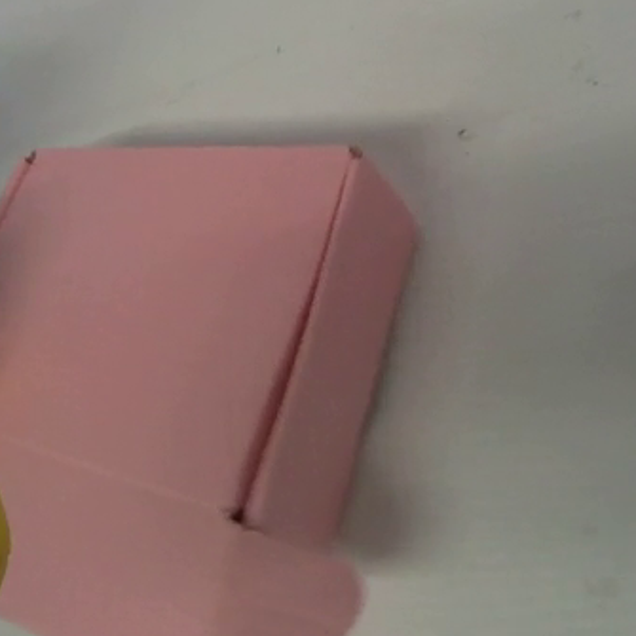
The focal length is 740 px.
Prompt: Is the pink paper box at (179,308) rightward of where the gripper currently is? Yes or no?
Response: No

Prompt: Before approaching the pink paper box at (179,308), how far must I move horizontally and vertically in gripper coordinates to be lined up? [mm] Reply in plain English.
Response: To center the pink paper box at (179,308) on the tool axis, the gripper moves 49 mm left and 37 mm down.

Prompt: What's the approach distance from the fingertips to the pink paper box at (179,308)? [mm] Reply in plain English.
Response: The approach-axis offset between the TCP and the pink paper box at (179,308) is 99 mm.

